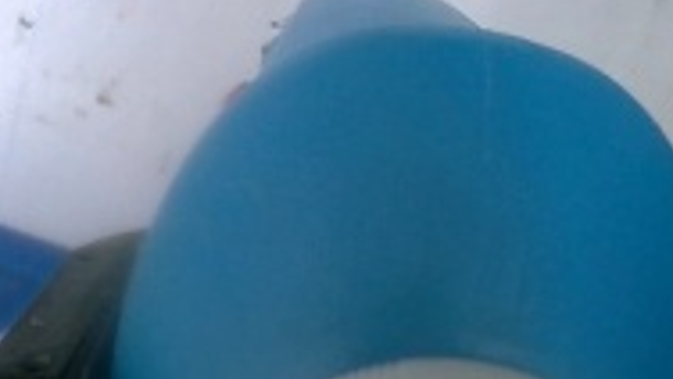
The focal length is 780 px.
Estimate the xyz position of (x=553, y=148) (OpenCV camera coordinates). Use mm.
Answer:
(21, -4, 76)

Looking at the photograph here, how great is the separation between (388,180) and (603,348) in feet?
0.081

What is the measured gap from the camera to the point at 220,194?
0.076m

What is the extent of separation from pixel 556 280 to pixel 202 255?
0.033m

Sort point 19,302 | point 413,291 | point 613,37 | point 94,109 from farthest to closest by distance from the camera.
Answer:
1. point 94,109
2. point 613,37
3. point 19,302
4. point 413,291

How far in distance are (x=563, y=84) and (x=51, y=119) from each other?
1.113 feet

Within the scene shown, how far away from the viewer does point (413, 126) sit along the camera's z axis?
7.6cm

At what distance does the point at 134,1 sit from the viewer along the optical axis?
14.17 inches

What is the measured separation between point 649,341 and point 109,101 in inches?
13.15

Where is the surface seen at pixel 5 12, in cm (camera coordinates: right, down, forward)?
(-15.8, -8.4, 36.5)

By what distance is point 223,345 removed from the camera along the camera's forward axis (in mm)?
71

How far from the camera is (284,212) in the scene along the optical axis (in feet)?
0.239

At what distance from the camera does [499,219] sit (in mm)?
72

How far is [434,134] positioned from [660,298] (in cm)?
2.7

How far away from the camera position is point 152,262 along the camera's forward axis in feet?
0.255

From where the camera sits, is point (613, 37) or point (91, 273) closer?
point (91, 273)

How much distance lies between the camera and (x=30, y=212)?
0.389 m

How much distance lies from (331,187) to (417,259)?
0.010 m

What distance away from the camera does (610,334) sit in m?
0.072

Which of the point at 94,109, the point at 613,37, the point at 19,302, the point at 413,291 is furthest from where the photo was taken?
the point at 94,109

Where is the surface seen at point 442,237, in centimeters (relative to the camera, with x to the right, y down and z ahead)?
(0.9, 0.4, 7.1)

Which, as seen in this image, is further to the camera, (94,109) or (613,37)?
(94,109)

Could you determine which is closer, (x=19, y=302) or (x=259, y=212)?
(x=259, y=212)
